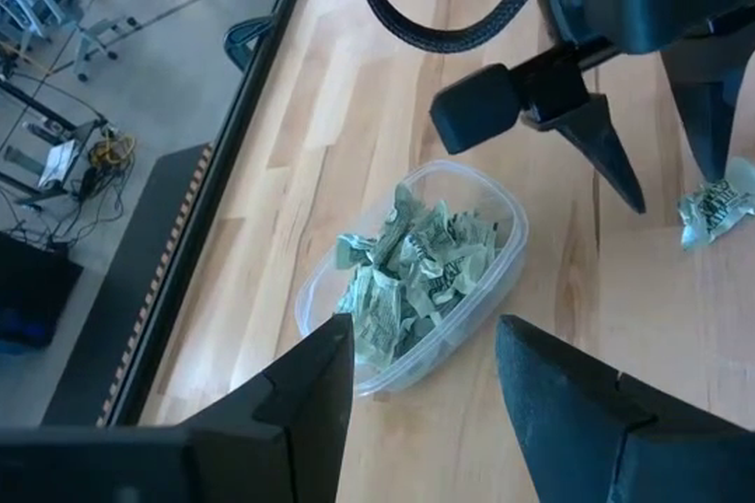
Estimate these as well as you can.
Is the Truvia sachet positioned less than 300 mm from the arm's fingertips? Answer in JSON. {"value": true}
